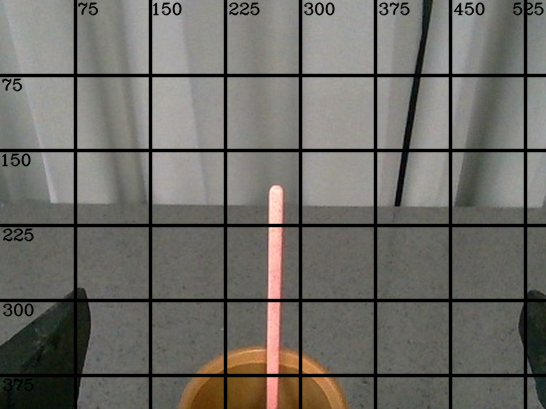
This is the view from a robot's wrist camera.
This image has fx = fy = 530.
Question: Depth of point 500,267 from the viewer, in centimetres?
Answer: 56.1 cm or so.

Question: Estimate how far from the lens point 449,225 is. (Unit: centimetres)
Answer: Approximately 62.8 cm.

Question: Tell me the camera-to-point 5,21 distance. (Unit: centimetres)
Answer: It's roughly 53.0 cm from the lens.

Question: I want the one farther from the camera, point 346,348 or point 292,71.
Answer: The more distant is point 292,71.

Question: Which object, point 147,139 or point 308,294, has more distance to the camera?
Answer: Point 147,139 is more distant.

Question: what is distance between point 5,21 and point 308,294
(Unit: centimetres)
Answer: My estimate is 42.2 cm.

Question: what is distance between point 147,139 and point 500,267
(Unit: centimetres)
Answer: I get 42.3 cm.

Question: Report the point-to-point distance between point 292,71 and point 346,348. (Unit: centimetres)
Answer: Close to 30.7 cm.

